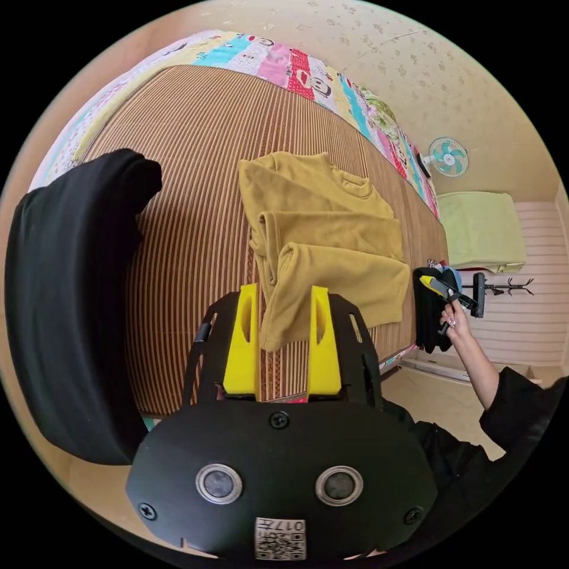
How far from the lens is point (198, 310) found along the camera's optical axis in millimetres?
218

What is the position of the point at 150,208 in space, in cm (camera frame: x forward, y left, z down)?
(17.4, 19.7, -11.9)

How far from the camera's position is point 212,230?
0.22 meters

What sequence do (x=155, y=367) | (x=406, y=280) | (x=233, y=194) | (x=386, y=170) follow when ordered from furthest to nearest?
(x=386, y=170) > (x=406, y=280) > (x=233, y=194) > (x=155, y=367)

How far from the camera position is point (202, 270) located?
0.718ft

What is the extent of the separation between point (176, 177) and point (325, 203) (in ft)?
0.89

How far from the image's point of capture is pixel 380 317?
0.40m

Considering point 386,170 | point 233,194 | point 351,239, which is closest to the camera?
point 233,194

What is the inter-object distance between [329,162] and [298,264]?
29.0 cm

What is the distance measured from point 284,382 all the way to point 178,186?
1.227 ft

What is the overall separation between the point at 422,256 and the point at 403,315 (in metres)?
0.37

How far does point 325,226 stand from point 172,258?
261 millimetres

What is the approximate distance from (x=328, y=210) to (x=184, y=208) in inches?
10.20

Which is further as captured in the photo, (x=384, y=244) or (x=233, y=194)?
(x=384, y=244)

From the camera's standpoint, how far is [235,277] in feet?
0.79

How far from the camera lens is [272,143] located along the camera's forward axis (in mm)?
264

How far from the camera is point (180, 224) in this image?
0.20 m

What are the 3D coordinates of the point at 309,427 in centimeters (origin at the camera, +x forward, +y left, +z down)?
(4.4, -0.7, 4.5)

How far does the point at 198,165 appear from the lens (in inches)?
7.93

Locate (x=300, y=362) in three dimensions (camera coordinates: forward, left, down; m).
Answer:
(0.299, -0.025, 0.135)

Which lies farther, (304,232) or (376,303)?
(376,303)

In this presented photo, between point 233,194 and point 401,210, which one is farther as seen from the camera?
point 401,210

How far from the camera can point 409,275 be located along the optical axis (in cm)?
40.7
